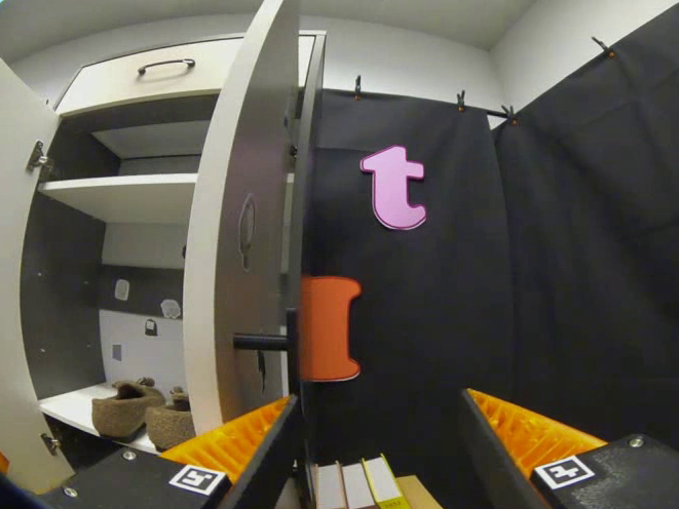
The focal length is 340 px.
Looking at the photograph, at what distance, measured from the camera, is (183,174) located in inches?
16.79

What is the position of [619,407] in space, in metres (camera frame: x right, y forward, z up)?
(0.608, 0.451, -0.409)

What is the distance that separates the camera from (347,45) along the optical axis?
5.117 feet

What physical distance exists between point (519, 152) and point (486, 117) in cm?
20.6

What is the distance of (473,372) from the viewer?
78.9 cm

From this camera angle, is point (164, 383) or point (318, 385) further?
point (318, 385)

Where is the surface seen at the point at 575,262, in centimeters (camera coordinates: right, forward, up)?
(59.0, 67.2, -2.9)

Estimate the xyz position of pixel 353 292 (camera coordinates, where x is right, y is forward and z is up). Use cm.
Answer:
(3.8, 88.5, -11.9)

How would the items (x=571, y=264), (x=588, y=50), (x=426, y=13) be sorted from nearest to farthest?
(x=571, y=264)
(x=588, y=50)
(x=426, y=13)

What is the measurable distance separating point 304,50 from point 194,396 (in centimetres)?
55.5

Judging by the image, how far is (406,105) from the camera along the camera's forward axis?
1.01m

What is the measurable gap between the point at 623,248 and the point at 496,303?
0.39m

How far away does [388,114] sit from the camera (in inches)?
39.37

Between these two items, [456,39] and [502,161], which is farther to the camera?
[456,39]

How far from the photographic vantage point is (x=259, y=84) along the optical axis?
0.19 metres

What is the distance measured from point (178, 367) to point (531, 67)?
6.936ft

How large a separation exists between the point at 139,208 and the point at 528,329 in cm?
101.8

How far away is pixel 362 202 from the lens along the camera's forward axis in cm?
91.6

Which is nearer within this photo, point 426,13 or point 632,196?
point 632,196

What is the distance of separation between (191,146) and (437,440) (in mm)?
1043

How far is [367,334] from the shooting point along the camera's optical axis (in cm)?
84.3

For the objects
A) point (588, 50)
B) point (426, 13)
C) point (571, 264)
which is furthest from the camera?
point (426, 13)

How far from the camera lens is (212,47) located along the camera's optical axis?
441 millimetres
